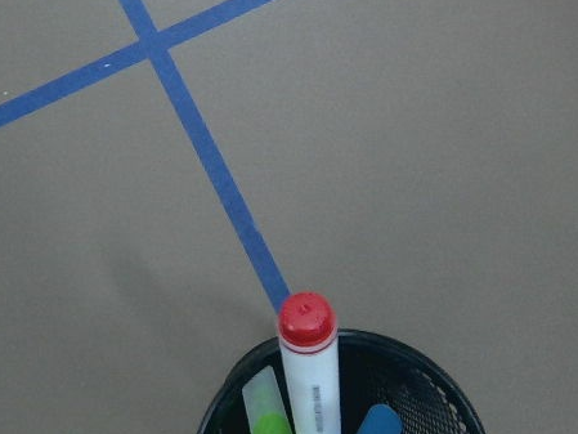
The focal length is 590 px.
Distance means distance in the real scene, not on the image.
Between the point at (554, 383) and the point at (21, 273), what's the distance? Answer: 9.9 in
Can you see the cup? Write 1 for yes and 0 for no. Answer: 1
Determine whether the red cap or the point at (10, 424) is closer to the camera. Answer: the red cap
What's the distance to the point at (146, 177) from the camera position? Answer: 11.0 in
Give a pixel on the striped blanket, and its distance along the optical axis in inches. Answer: striped blanket not found
